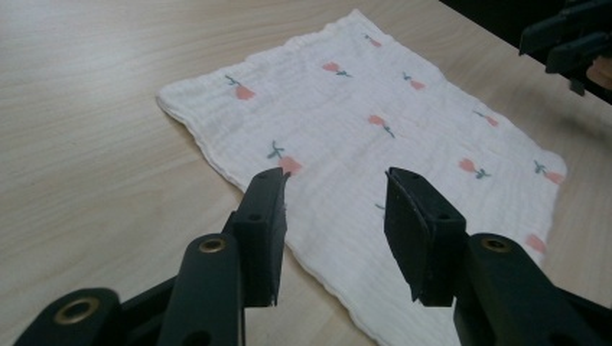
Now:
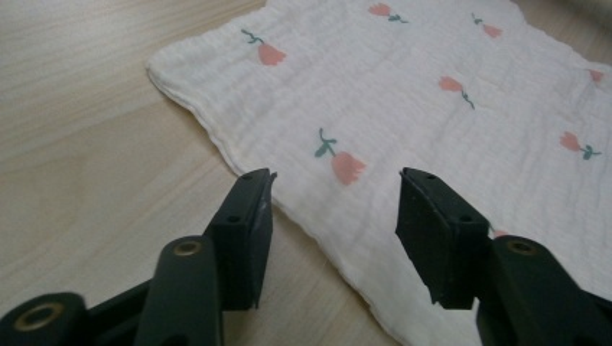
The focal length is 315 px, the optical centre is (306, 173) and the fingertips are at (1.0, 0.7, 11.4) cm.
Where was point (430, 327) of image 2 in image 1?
[401, 327]
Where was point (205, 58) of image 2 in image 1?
[197, 92]
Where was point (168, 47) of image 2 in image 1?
[172, 84]
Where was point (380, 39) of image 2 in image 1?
[327, 87]
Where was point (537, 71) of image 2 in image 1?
[448, 115]
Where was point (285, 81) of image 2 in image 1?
[252, 110]
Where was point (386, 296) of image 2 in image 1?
[362, 300]
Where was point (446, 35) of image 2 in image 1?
[380, 86]
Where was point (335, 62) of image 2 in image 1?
[291, 100]
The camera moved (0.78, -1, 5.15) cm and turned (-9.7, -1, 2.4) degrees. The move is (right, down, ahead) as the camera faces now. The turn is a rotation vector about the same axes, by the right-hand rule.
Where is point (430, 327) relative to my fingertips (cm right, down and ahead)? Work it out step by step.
Match in image 1: (401, 327)
Lens distortion: small
With the camera's turn undone = (401, 327) rotated by (9.7, 1, -2.4) degrees = (406, 262)
Disparity in y = 262 - 327 = -65 px
Pixels from centre = 262 - 173 = 89 px
Depth = (focal length * move down - pixels from centre * move ahead) / disparity = (315 * (-1) - 89 * 5.15) / (-65) = (-315 - 458.35) / (-65) = -773.35 / (-65) = 11.9 cm
Right of the camera = (x - centre x) * depth / focal length = (430 - 306) * 11.9 / 315 = 4.7 cm
Down from the camera = (y - centre y) * depth / focal length = (327 - 173) * 11.9 / 315 = 5.8 cm
From the fingertips = (right, down, depth) - fingertips = (4.7, 5.8, 11.9) - (1.0, 0.7, 11.4) = (3.7, 5.1, 0.5) cm
Between the fingers? no
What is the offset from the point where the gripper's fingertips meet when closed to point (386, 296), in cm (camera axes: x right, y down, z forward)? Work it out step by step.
Match in image 1: (362, 300)
Lens distortion: small
With the camera's turn undone = (362, 300) rotated by (9.7, 1, -2.4) degrees = (369, 239)
Disparity in y = 239 - 296 = -57 px
Pixels from centre = 239 - 173 = 66 px
Depth = (focal length * move down - pixels from centre * move ahead) / disparity = (315 * (-1) - 66 * 5.15) / (-57) = (-315 - 339.9) / (-57) = -654.9 / (-57) = 11.5 cm
Right of the camera = (x - centre x) * depth / focal length = (386 - 306) * 11.5 / 315 = 2.9 cm
Down from the camera = (y - centre y) * depth / focal length = (296 - 173) * 11.5 / 315 = 4.5 cm
From the fingertips = (right, down, depth) - fingertips = (2.9, 4.5, 11.5) - (1.0, 0.7, 11.4) = (1.9, 3.8, 0.1) cm
Between the fingers? no
